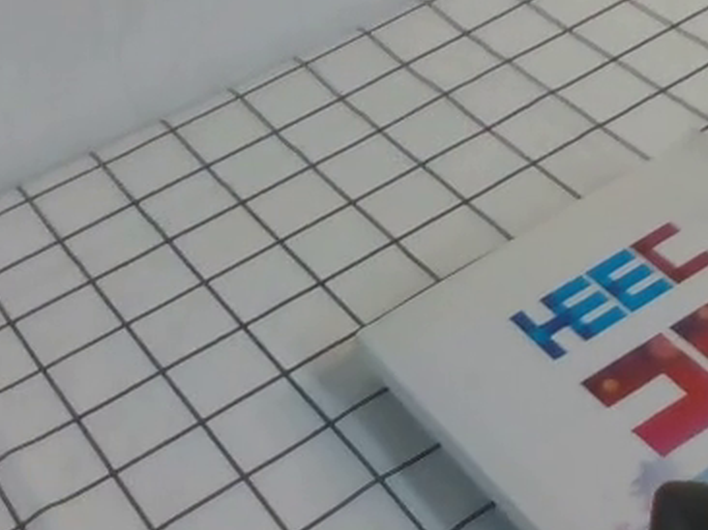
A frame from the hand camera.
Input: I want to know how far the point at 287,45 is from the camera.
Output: 0.734m
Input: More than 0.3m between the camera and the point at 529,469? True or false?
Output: true
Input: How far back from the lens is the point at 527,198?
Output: 0.636m
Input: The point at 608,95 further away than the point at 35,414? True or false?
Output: true
